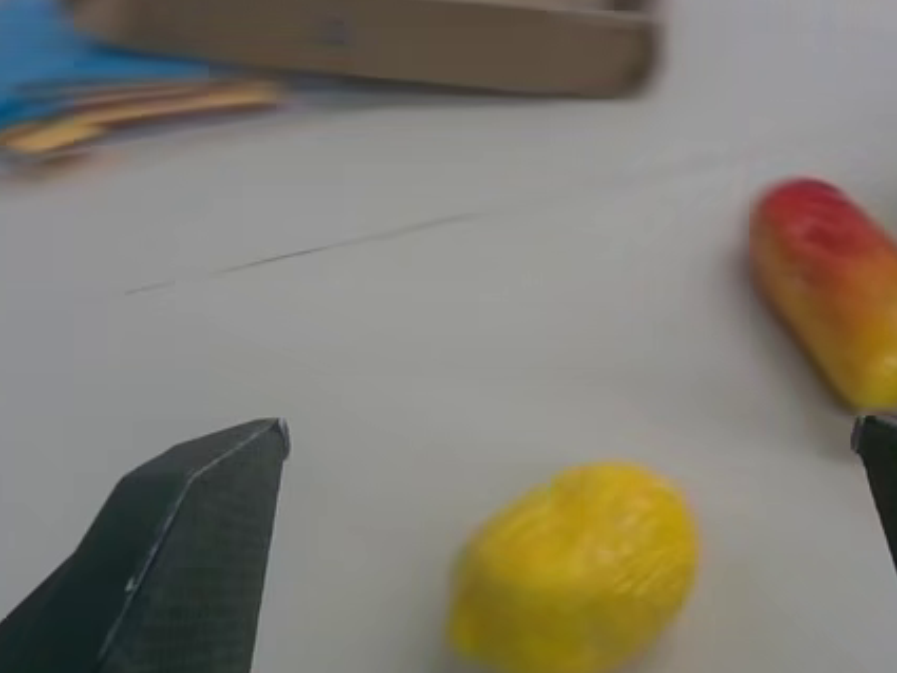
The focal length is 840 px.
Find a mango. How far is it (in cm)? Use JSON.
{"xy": [843, 285], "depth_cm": 28.4}
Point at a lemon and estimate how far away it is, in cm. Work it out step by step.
Location: (575, 577)
Edge pixels: (462, 653), (685, 504)
Span in pixels = √((685 - 462)² + (653 - 504)²) = 268 px
Real span ≈ 7.0 cm
Distance from the camera = focal length × real span / span in pixels = 840 × 7.0 / 268 = 21.9 cm
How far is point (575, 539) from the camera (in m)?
0.208
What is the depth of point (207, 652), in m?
0.072
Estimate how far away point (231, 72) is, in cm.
46.1
